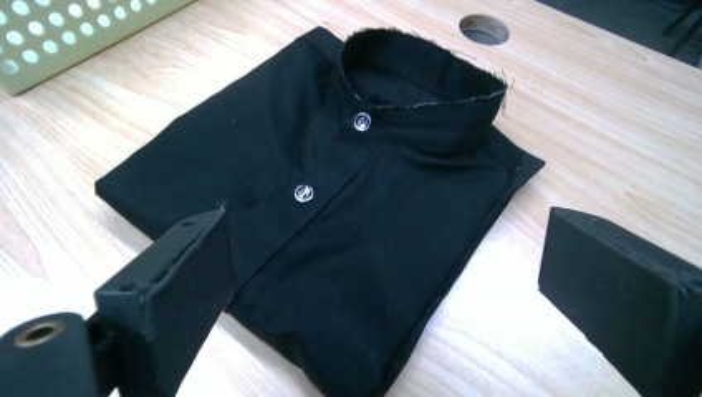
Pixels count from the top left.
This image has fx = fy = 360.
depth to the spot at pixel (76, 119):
26.7 cm
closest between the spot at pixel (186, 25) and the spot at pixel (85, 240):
the spot at pixel (85, 240)
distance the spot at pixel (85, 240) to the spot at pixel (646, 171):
39.7 cm
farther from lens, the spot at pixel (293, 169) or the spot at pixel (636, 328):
the spot at pixel (293, 169)
